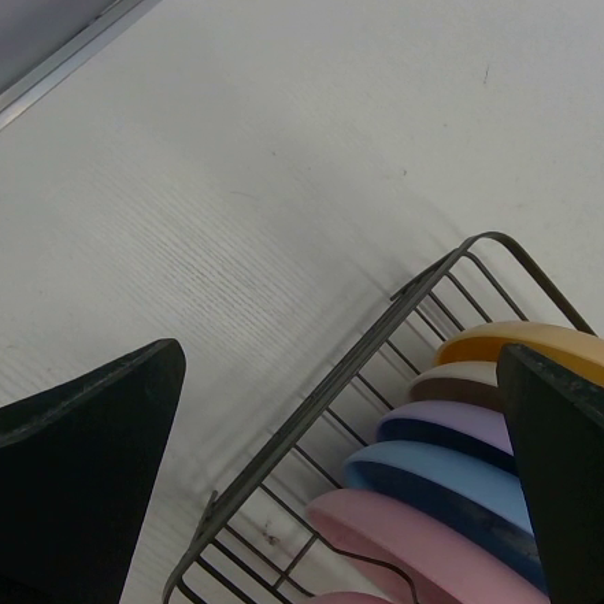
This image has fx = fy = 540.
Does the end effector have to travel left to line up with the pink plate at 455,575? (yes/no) no
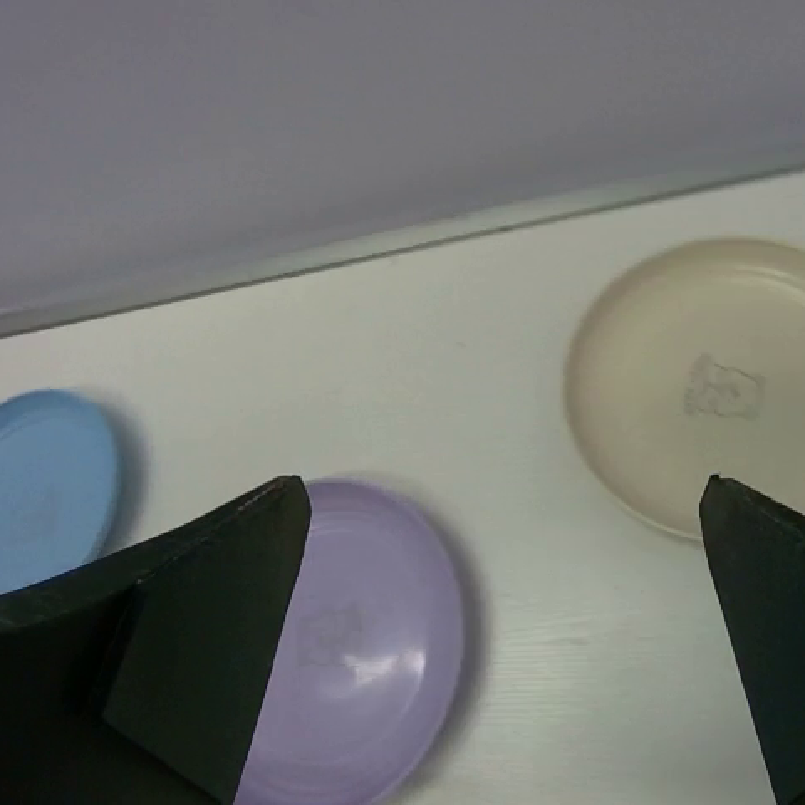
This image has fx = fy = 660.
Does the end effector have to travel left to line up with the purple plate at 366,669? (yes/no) yes
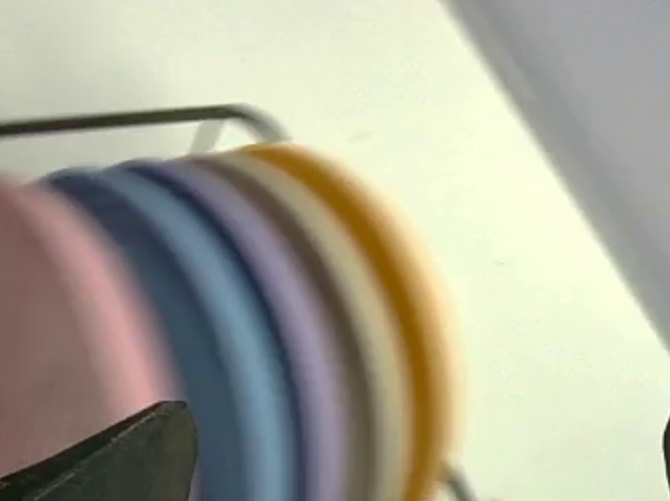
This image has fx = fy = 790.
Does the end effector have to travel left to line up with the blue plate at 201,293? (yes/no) yes
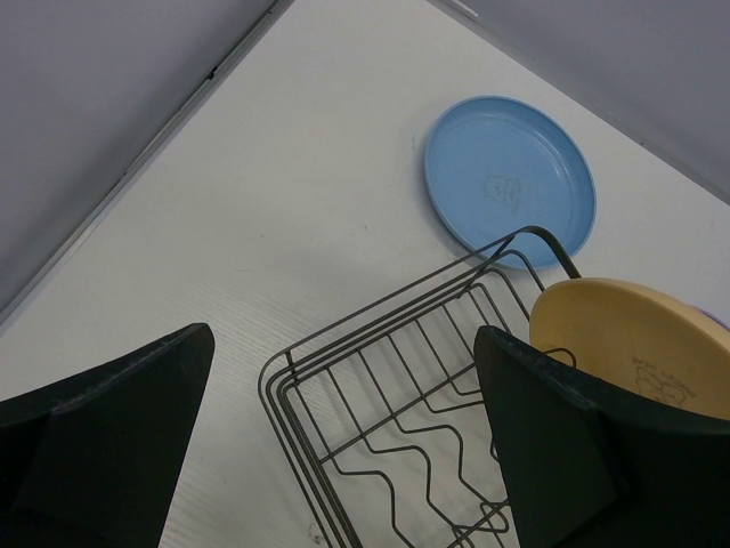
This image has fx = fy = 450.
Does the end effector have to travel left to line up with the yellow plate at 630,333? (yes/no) no
